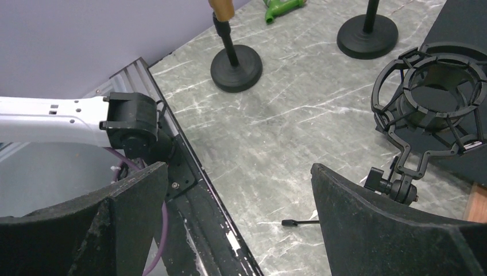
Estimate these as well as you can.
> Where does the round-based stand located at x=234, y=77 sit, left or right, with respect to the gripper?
left
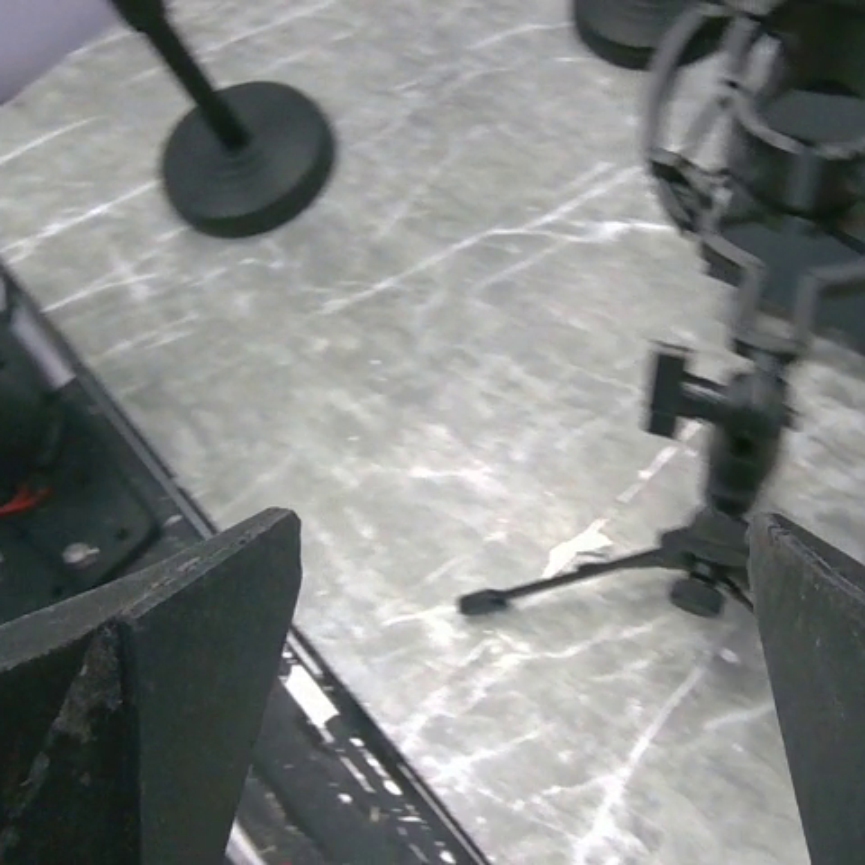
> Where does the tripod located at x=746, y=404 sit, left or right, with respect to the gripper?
right
